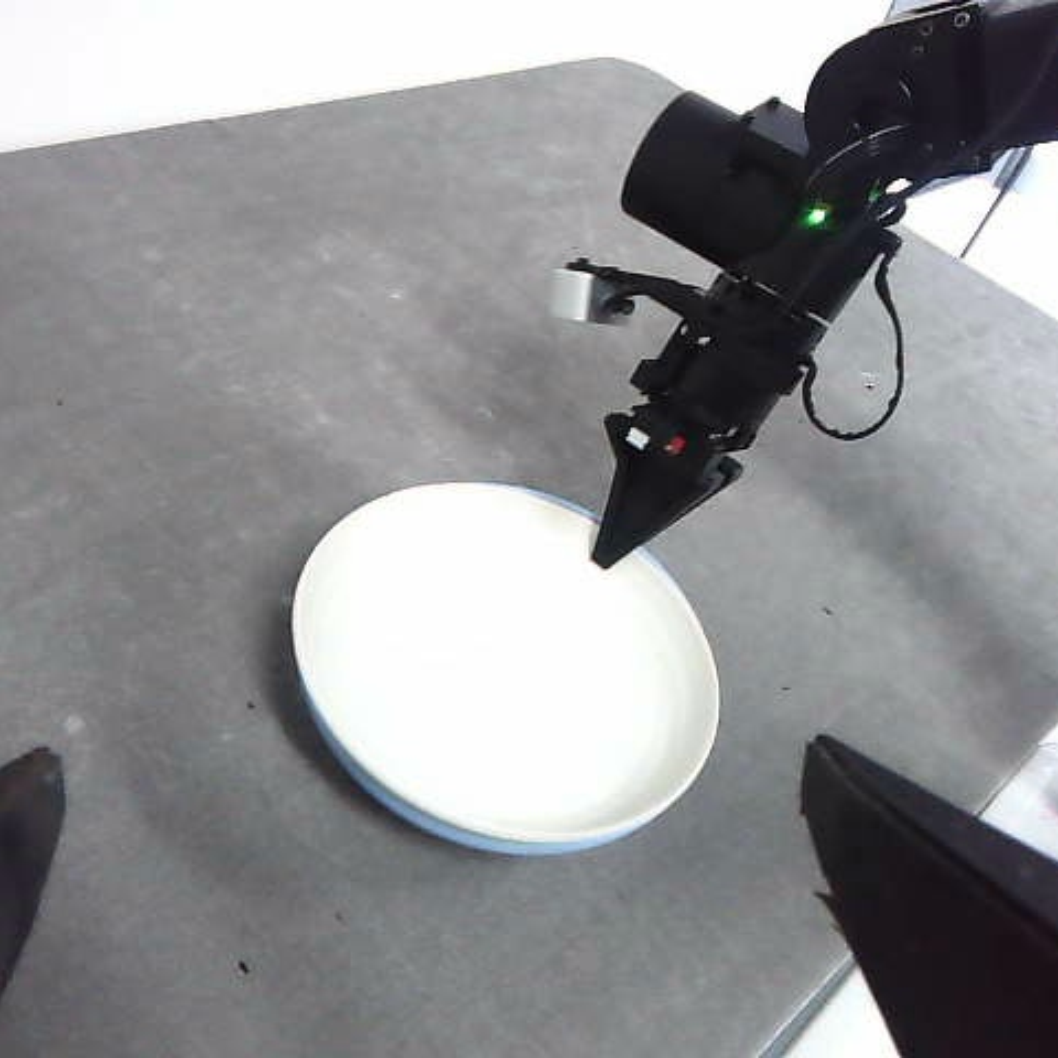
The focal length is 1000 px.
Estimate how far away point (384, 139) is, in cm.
90.4
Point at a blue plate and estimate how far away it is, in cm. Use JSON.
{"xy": [382, 792], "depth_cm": 43.0}
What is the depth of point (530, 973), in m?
0.42
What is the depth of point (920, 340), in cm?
83.8
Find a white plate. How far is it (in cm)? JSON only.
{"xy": [488, 664], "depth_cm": 49.5}
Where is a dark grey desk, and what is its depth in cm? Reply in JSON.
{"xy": [45, 397], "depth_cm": 59.9}
